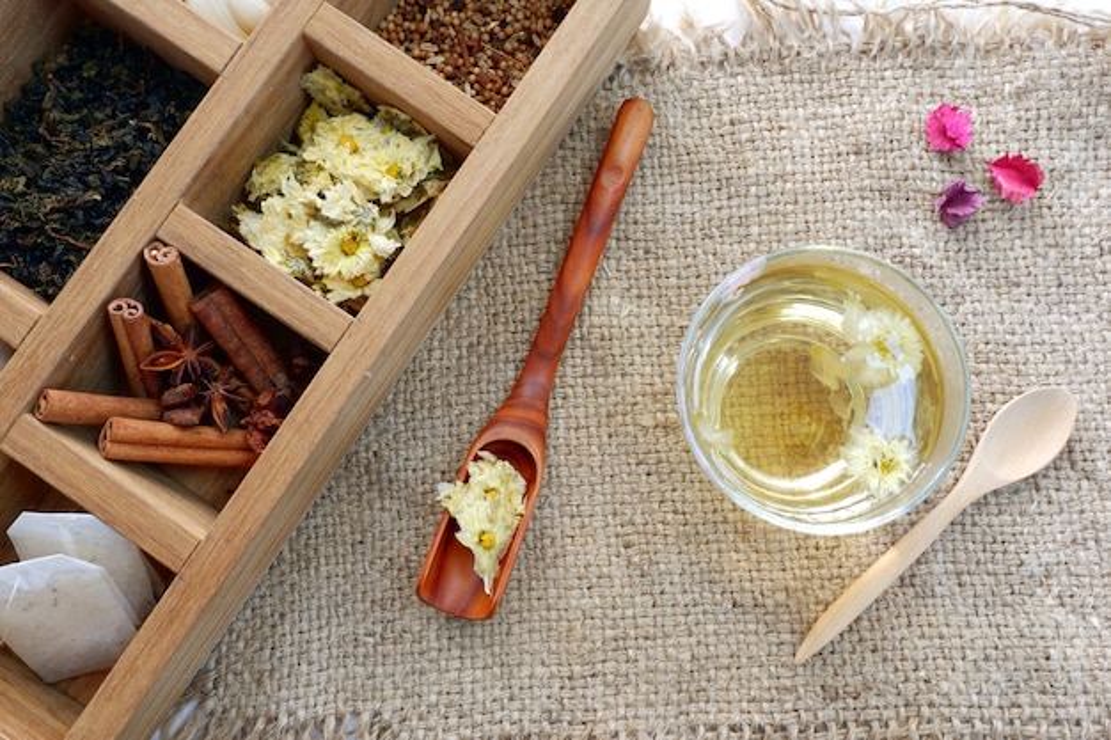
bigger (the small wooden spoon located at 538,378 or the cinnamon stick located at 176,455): The small wooden spoon.
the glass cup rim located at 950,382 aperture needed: 83 mm.
